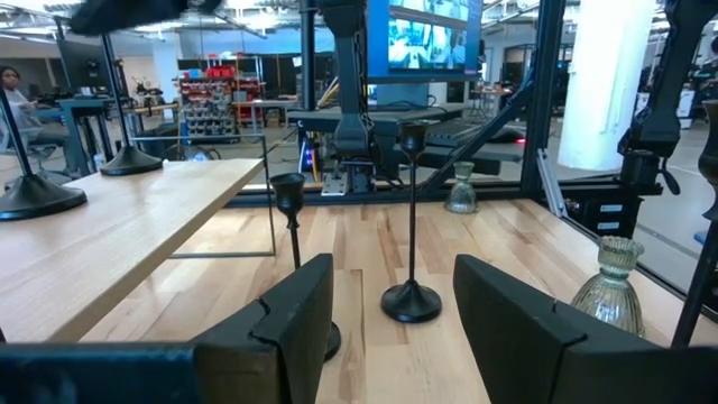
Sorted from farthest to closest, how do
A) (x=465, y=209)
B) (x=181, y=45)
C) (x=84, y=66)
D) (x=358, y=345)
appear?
1. (x=181, y=45)
2. (x=84, y=66)
3. (x=465, y=209)
4. (x=358, y=345)

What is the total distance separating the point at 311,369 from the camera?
3.09 inches

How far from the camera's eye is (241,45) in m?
3.28

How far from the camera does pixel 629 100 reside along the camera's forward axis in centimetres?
251.5

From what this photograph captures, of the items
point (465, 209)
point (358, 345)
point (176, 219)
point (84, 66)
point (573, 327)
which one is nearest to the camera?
point (573, 327)

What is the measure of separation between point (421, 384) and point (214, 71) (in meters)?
3.40

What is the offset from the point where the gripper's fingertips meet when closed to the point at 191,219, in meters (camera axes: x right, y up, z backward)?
(-0.142, 0.008, -0.169)

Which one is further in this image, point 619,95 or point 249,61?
point 249,61

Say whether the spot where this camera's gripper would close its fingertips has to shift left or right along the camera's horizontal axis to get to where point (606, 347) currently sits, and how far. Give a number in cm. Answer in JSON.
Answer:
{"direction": "right", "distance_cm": 2.8}

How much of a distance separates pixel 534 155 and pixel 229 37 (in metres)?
3.25

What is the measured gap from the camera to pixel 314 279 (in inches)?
3.33

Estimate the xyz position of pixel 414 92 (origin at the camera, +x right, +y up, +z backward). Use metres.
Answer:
(0.149, 0.321, -1.034)

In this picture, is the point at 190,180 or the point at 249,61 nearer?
the point at 190,180

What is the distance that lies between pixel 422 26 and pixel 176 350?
97.3cm

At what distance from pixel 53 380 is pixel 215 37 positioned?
3731 mm

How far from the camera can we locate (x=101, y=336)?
1.192 ft

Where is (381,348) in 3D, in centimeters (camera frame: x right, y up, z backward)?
(1.9, -13.7, -34.8)

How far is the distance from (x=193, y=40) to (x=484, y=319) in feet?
12.22

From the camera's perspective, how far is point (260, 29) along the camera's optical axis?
10.699ft

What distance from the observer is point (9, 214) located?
11.33 inches

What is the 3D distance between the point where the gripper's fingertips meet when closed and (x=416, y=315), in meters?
0.29

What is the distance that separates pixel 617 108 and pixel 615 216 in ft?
7.19

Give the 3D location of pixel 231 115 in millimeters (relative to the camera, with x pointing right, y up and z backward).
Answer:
(-1178, 814, -3271)

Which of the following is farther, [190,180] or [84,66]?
[84,66]

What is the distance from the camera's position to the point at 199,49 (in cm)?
319.7

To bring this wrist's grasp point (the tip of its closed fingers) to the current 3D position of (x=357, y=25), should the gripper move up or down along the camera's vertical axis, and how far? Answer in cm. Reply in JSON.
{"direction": "up", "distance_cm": 33.4}

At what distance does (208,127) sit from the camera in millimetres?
3245
